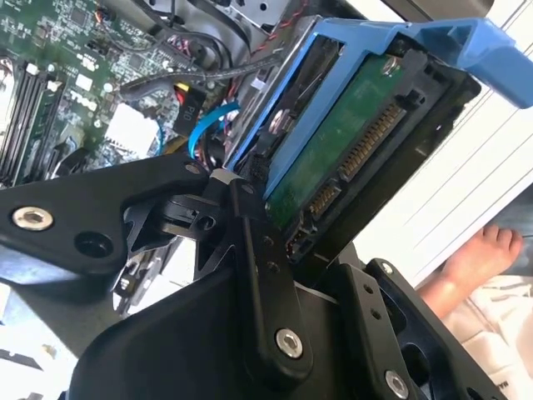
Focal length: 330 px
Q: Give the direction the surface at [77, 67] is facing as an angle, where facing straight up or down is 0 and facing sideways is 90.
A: about 4°
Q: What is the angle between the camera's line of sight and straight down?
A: about 30°
